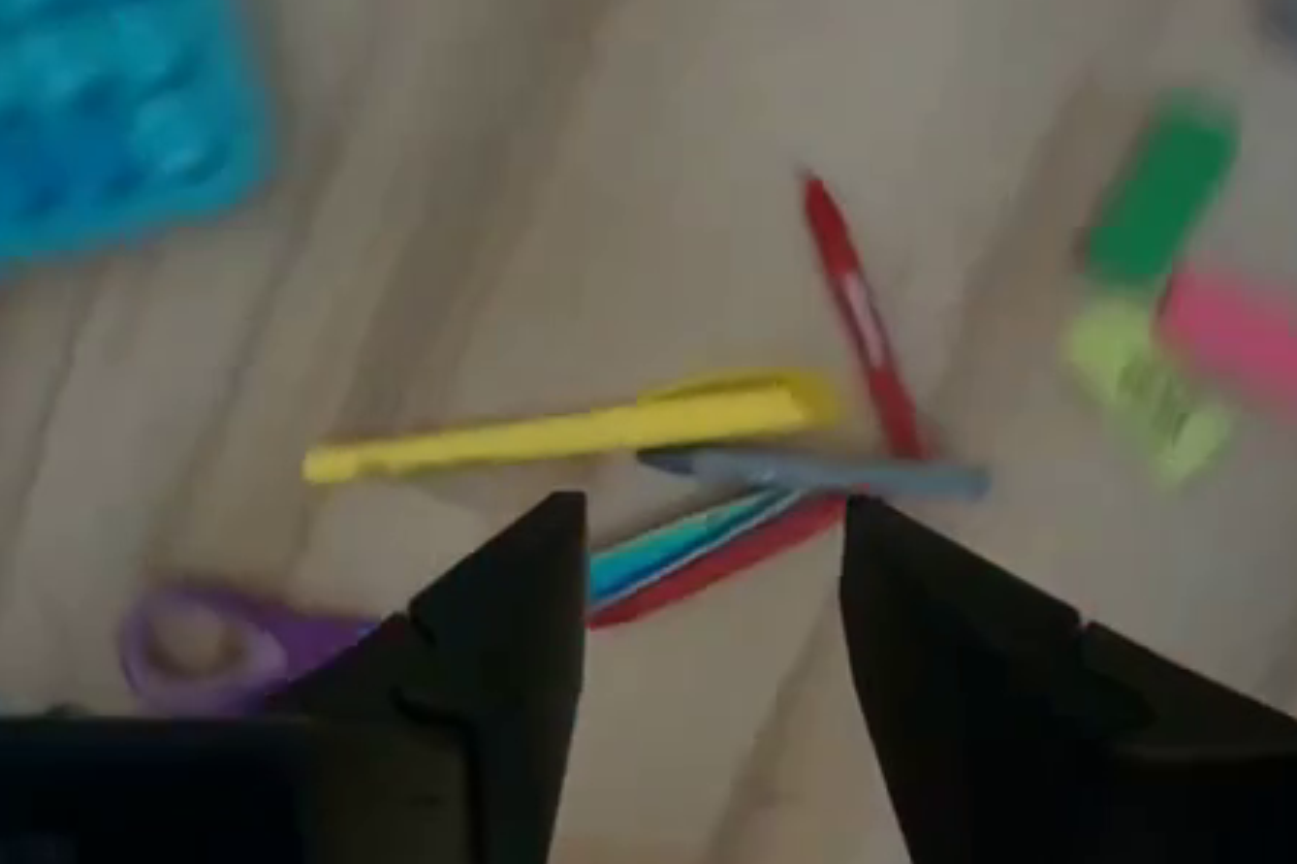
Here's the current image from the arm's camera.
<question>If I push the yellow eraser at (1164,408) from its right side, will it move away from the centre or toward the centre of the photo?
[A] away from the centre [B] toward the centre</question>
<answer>B</answer>
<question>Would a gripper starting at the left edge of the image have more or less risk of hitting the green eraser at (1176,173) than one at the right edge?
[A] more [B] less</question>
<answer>B</answer>
